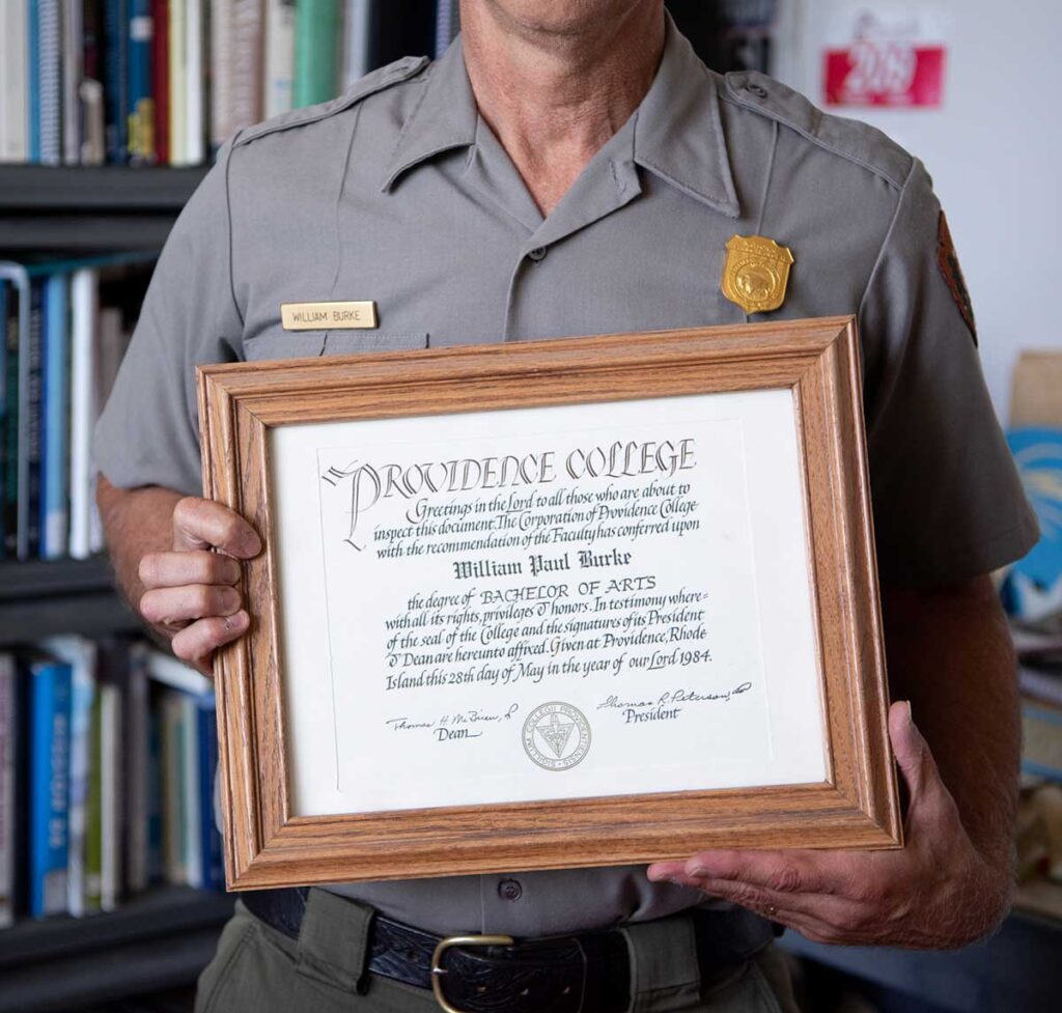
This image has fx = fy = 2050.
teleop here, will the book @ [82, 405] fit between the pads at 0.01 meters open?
no
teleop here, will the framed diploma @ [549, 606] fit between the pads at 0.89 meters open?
yes
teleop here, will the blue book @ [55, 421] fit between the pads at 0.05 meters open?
yes
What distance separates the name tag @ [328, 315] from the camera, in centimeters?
Somewhere near 138.0 centimeters.
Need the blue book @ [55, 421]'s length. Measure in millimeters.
Roughly 262 millimeters at its longest.
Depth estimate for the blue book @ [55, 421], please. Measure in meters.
Its depth is about 1.870 meters.
